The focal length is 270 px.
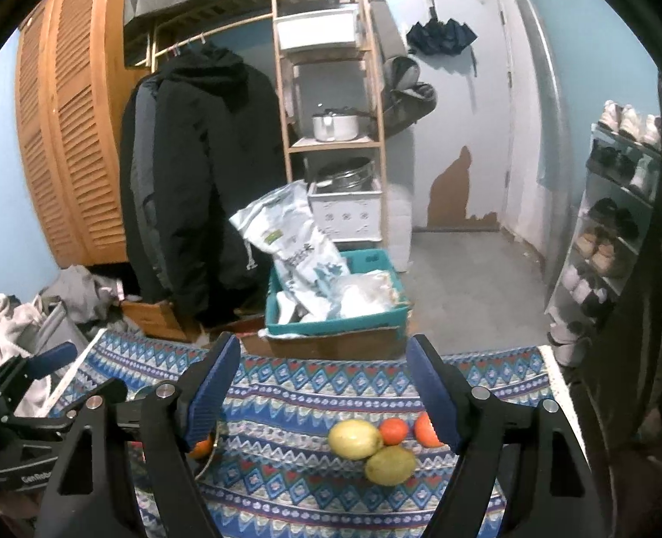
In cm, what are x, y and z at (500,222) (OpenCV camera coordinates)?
(121.1, -32.9, 162.4)

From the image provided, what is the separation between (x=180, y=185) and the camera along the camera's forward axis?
1.845ft

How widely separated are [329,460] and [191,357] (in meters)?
0.358

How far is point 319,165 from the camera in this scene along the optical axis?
3.366 feet

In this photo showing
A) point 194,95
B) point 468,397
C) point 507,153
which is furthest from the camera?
point 507,153

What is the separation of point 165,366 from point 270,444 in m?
0.318

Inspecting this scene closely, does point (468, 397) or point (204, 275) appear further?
point (204, 275)

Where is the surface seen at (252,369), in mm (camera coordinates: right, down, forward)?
(-152, 196, 482)

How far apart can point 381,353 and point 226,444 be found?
475mm

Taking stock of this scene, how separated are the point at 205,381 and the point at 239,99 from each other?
2.847 ft

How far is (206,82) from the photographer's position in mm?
538

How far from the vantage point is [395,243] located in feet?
4.083

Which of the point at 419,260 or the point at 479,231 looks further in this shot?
the point at 479,231

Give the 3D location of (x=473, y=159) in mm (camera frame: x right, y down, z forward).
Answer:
(899, -680, 1413)

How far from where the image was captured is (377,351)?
690mm

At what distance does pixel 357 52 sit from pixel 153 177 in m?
0.713

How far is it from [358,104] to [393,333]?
2.744 feet

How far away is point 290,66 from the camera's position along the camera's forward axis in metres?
0.814

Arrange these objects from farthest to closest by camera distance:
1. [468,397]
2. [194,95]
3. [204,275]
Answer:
[204,275] → [194,95] → [468,397]

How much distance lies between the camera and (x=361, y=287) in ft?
2.170

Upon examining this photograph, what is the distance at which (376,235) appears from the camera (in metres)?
0.839

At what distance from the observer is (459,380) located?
7.8cm
